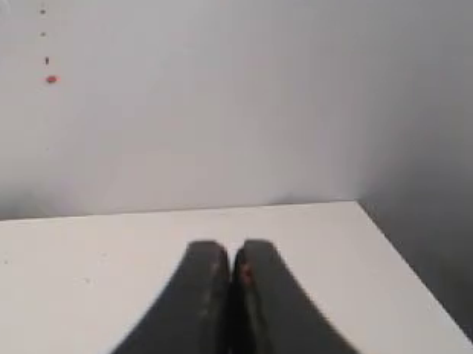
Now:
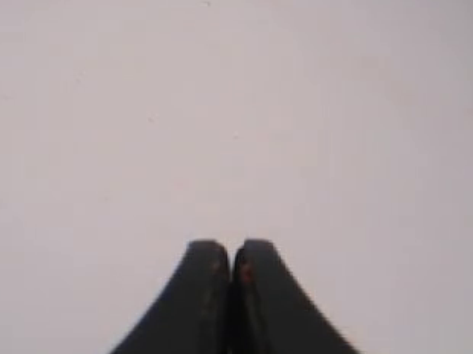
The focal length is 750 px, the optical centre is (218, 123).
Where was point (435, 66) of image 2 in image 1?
hidden
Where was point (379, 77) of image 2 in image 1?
hidden
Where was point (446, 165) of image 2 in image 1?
out of view
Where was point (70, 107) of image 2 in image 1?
out of view
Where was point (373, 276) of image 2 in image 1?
out of view
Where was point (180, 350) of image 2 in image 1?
on the gripper
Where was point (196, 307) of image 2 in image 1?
on the gripper
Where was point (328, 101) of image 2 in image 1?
out of view
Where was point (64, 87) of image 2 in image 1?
out of view
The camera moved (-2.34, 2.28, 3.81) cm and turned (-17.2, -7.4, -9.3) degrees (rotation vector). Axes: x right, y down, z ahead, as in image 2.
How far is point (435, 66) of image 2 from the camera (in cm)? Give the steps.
In image 1: hidden, so can't triangulate
Estimated depth ≈ 55.2 cm
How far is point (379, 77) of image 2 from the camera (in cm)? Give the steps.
In image 1: hidden, so can't triangulate
Estimated depth ≈ 53.1 cm
